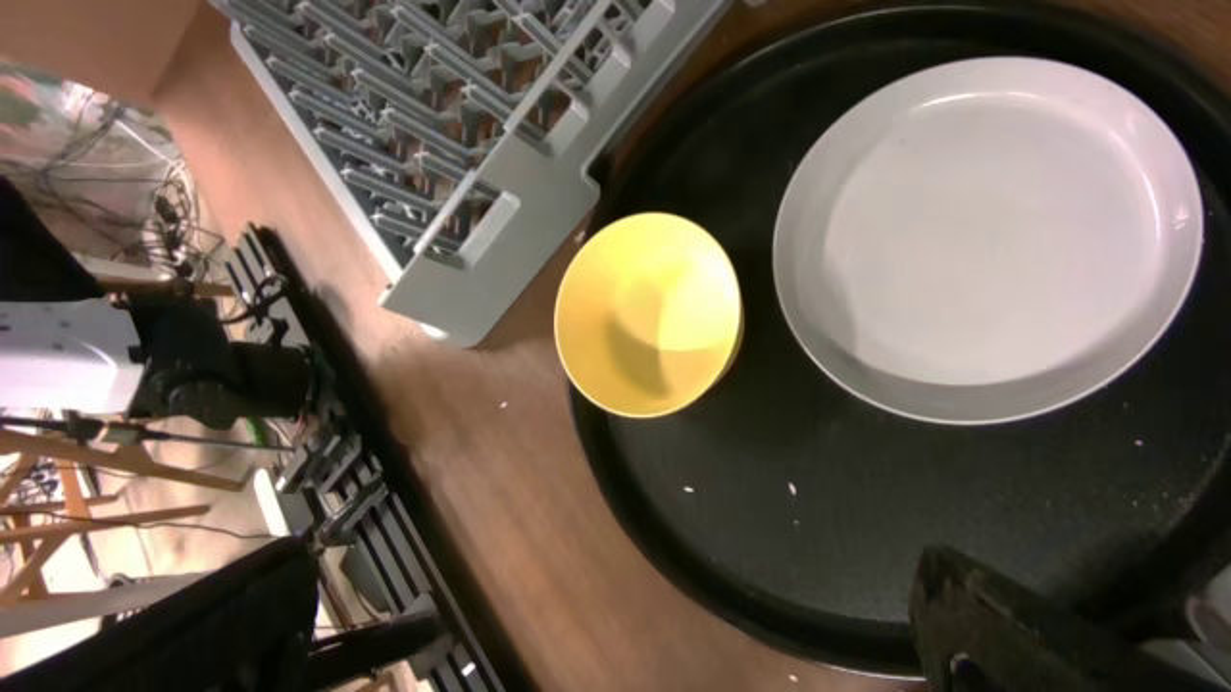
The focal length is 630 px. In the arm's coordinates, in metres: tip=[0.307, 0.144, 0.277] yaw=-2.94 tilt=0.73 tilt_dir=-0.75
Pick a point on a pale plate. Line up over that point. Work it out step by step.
Pale plate: pixel (989, 229)
Going straight down, the gripper lands at: (852, 476)
Gap right in the image ≈ 0.075 m
Gap up in the image ≈ 0.129 m
Image right, in the arm's axes = (cos(yaw), sin(yaw)) = (cos(-2.94), sin(-2.94)) = (-0.980, -0.200)
Image up, in the arm's axes = (-sin(yaw), cos(yaw)) = (0.200, -0.980)
Move = gap right × image right + gap up × image up = 0.075 × (-0.980, -0.200) + 0.129 × (0.200, -0.980) = (-0.048, -0.141) m
Target = tip + move = (0.307, 0.144) + (-0.048, -0.141) = (0.259, 0.003) m
Length of the move = √((-0.048)² + (-0.141)²) = 0.149 m
Lined up before the move (within 0.02 m)? 0.149 ≥ 0.02, so no
